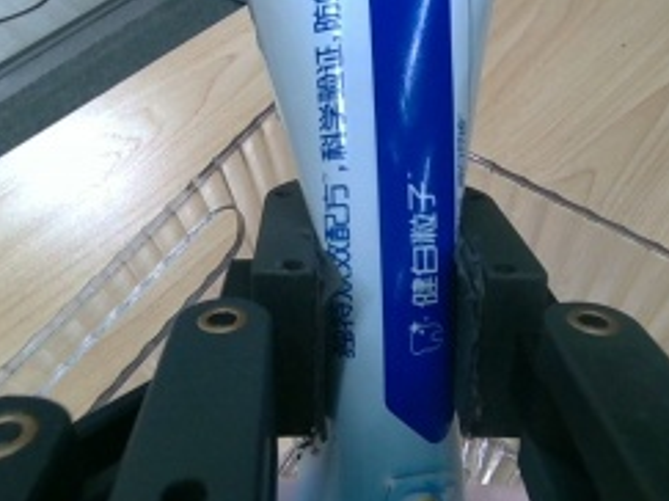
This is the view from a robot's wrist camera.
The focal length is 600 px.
Prompt: What depth does the camera see the spot at pixel column 543, row 166 at? Answer in a sentence.
Response: In camera coordinates, the spot at pixel column 543, row 166 has a depth of 25.1 cm.

Prompt: What's the camera's distance to the spot at pixel column 502, row 408? Answer in a sentence.
Response: The camera is separated from the spot at pixel column 502, row 408 by 8.5 cm.

Prompt: Need depth of the spot at pixel column 529, row 381 from the camera. Answer in a sentence.
Response: The distance between the lens and the spot at pixel column 529, row 381 is 8.0 cm.

Prompt: Work out which of the spot at pixel column 177, row 389 and the spot at pixel column 15, row 163 is closer to the camera. Answer in a sentence.
Response: Of the spot at pixel column 177, row 389 and the spot at pixel column 15, row 163, nearest the camera position is the spot at pixel column 177, row 389.

